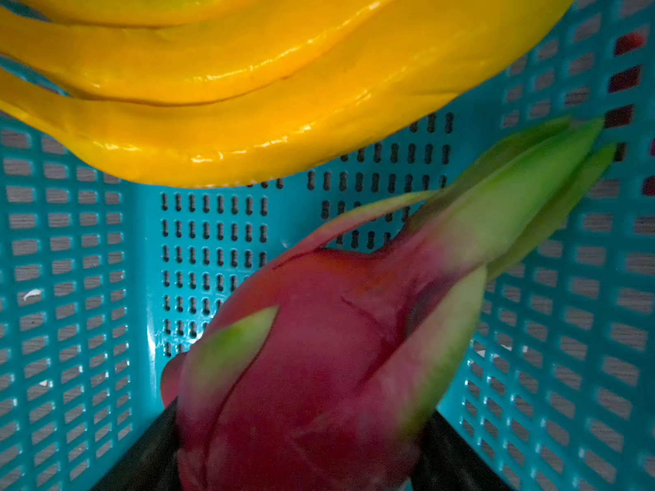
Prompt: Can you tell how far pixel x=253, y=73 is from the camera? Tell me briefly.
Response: 10.3 centimetres, roughly.

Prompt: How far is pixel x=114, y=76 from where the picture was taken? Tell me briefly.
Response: Approximately 9.8 centimetres.

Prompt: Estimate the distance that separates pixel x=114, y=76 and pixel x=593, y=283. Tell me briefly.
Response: Estimated: 19.0 centimetres.

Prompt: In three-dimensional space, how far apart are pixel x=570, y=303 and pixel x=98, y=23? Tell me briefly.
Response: approx 20.4 centimetres

